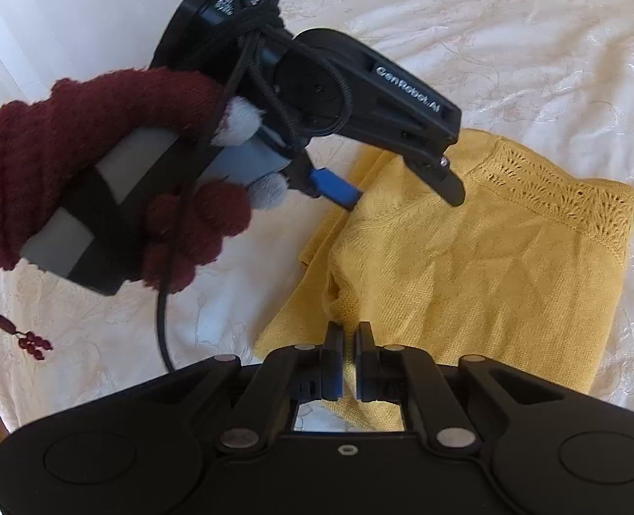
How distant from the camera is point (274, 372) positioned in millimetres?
85

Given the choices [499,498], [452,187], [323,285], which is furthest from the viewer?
[323,285]

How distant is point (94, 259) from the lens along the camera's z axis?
4.76 inches

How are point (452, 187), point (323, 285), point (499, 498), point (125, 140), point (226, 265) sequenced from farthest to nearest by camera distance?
point (226, 265) → point (323, 285) → point (452, 187) → point (125, 140) → point (499, 498)

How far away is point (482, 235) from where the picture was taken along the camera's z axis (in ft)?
0.74

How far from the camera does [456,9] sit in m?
0.46

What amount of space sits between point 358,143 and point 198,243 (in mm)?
240

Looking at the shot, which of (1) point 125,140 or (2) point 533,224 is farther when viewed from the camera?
(2) point 533,224

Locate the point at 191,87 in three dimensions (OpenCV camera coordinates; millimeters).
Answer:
(-48, -62, 120)

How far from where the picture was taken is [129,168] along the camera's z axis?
0.12m

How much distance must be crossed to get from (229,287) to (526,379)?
0.850 ft

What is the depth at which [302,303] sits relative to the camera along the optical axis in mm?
256

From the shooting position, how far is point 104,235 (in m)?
0.12

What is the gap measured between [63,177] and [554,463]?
6.32 inches

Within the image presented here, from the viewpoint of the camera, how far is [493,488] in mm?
42

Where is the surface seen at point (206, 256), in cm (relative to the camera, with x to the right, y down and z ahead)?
(-4.7, 0.0, 15.2)

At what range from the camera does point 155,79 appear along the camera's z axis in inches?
4.57

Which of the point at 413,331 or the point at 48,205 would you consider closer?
the point at 48,205

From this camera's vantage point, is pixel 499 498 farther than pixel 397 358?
No

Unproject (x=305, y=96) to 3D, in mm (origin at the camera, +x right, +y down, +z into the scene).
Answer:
(-6, -68, 145)

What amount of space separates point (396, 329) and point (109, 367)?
0.26 meters

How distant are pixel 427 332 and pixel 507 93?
273 mm

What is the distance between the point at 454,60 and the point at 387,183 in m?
0.25
